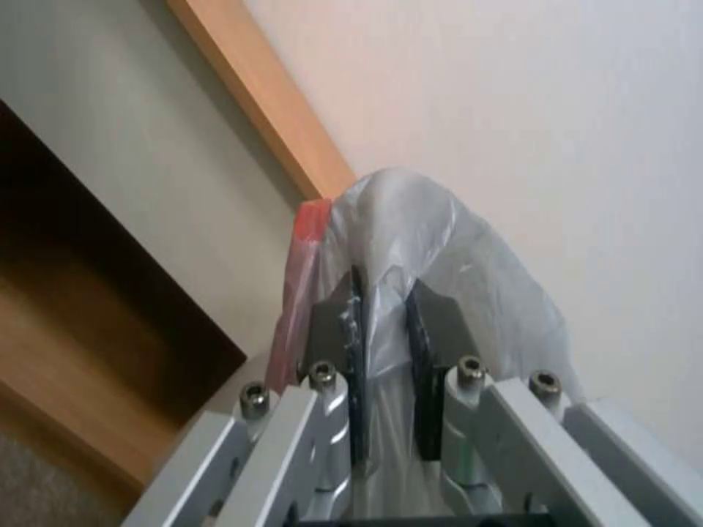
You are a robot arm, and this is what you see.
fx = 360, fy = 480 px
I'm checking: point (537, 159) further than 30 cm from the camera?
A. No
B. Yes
B
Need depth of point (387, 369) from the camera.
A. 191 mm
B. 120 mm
B
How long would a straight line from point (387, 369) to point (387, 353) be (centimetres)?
0.4 cm
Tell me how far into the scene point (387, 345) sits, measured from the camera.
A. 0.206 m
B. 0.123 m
B
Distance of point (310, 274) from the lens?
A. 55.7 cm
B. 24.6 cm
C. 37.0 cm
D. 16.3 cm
D
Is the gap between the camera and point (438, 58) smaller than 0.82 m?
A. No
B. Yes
B
